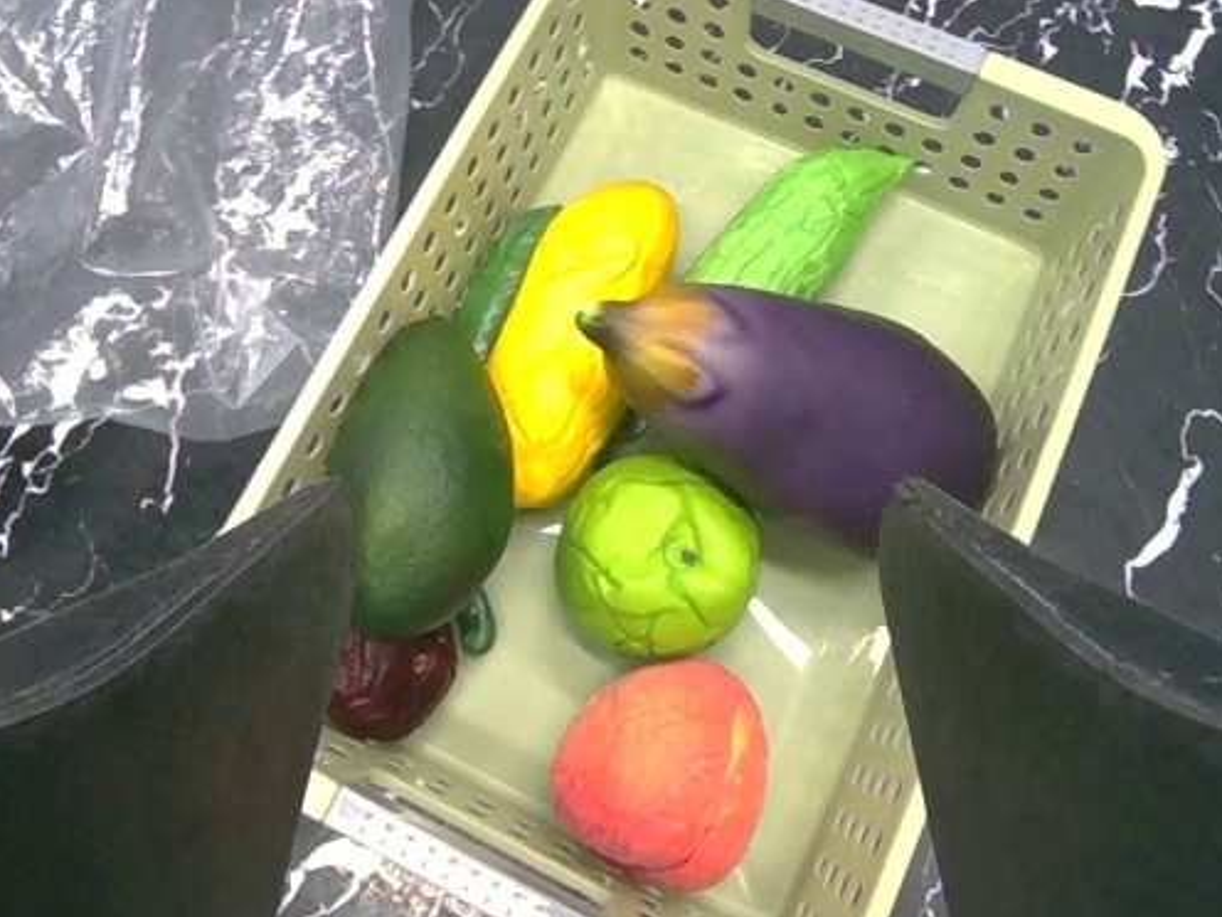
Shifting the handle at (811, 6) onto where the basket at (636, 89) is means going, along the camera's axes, 5.7 cm left, 0.7 cm down and 8.1 cm forward.
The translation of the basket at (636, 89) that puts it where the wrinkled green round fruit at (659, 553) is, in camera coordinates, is 0.6 cm right, 16.7 cm down and 11.6 cm back.
